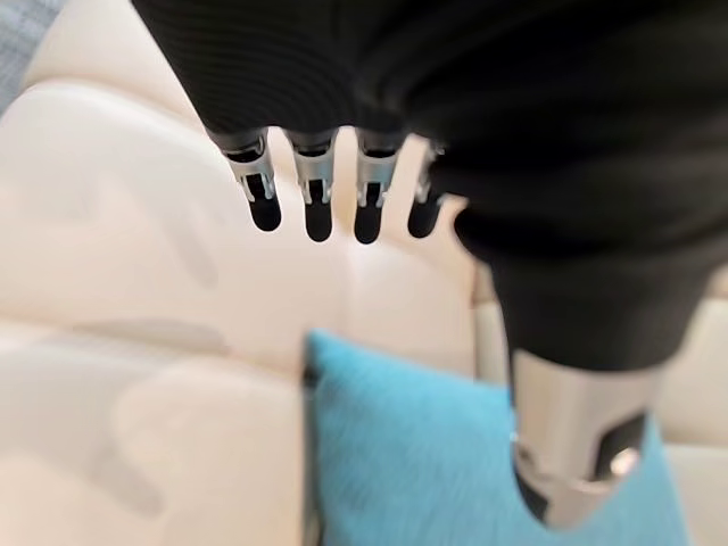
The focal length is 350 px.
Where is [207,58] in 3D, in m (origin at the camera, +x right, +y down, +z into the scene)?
(-0.032, -0.046, 0.069)

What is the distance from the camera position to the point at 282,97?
3.07 inches

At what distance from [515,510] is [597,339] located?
0.26 meters

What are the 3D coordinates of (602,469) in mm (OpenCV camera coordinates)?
(46, 35, 72)

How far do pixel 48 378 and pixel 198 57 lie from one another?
0.19m

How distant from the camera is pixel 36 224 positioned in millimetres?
195

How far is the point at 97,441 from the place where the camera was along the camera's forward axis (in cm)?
18.2

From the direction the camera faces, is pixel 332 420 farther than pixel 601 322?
Yes

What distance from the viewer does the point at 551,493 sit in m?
0.08

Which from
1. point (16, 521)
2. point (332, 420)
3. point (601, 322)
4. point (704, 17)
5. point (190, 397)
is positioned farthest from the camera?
point (332, 420)

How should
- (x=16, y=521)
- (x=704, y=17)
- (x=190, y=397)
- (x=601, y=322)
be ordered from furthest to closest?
(x=190, y=397) > (x=16, y=521) > (x=601, y=322) > (x=704, y=17)

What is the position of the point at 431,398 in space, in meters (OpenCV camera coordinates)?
(0.049, 0.085, 0.292)

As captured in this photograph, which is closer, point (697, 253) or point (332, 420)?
point (697, 253)

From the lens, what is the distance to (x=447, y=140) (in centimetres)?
6.6

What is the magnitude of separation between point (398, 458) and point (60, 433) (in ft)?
0.66

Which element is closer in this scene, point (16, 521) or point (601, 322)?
point (601, 322)

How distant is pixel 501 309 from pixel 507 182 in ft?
0.08

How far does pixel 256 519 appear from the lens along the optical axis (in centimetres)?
23.2

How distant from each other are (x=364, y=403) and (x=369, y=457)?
3.9 cm

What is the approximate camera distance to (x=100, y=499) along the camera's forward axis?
178 millimetres

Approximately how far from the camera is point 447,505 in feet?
0.84

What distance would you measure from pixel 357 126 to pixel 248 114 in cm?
2.6

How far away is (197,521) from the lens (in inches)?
8.12
